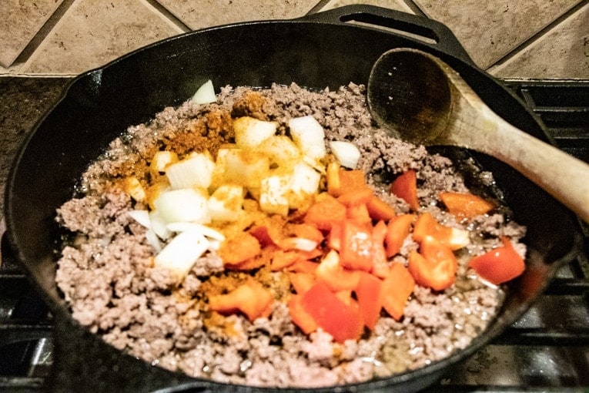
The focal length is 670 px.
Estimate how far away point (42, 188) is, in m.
0.38
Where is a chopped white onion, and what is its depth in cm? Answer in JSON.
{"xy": [196, 229], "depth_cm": 37.0}
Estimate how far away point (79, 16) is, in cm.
45.4
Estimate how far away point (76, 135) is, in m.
0.41
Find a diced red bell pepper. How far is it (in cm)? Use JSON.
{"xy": [244, 300], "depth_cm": 34.1}
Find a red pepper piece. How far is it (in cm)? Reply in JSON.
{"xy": [332, 314], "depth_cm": 33.5}
